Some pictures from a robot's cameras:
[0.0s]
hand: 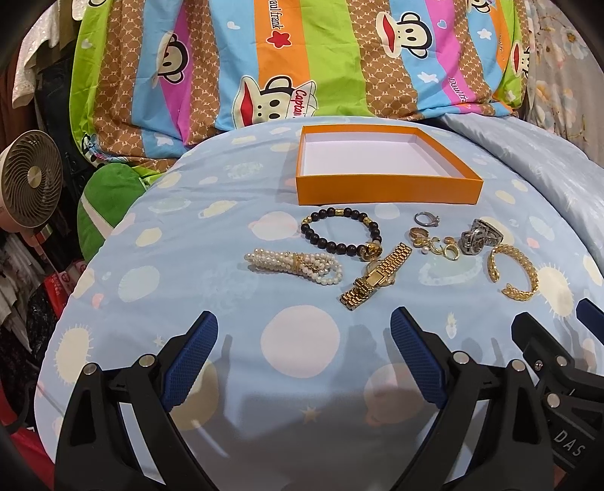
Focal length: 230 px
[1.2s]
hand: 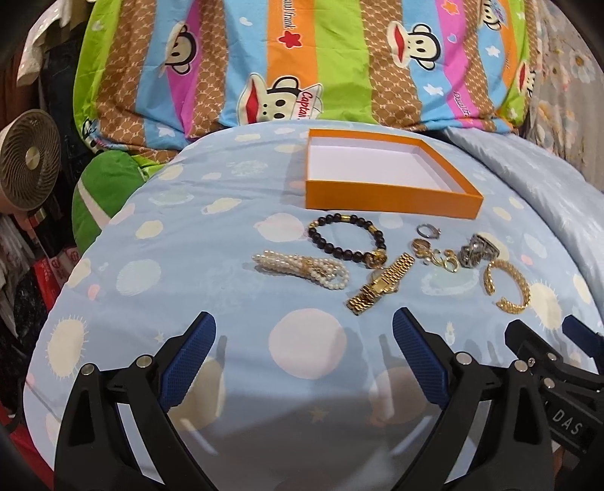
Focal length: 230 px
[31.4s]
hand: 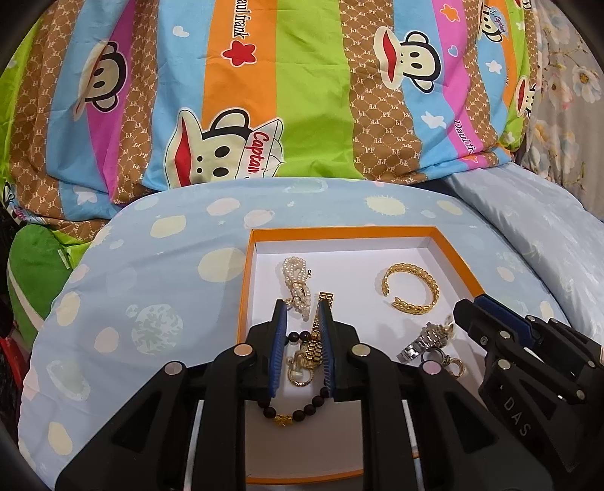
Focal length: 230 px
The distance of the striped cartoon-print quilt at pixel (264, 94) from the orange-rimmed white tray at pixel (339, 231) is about 0.301 metres.
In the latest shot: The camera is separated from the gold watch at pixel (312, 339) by 0.155 metres.
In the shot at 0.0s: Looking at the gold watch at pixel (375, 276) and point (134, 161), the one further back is point (134, 161).
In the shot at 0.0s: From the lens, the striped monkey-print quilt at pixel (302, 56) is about 0.460 metres away.
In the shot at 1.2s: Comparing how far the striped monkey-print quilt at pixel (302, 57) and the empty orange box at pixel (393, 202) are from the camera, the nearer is the empty orange box.
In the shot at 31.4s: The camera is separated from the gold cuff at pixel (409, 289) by 0.202 metres.
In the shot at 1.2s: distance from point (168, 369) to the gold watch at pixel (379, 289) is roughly 0.135 metres
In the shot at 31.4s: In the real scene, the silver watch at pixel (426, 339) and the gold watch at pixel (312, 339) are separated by 0.085 metres, point to point.
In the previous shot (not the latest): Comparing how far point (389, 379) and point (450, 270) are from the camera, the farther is point (450, 270).
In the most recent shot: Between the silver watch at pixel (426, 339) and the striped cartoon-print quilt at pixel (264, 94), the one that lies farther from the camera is the striped cartoon-print quilt.
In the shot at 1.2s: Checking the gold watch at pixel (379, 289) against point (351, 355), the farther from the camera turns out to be the gold watch at pixel (379, 289).
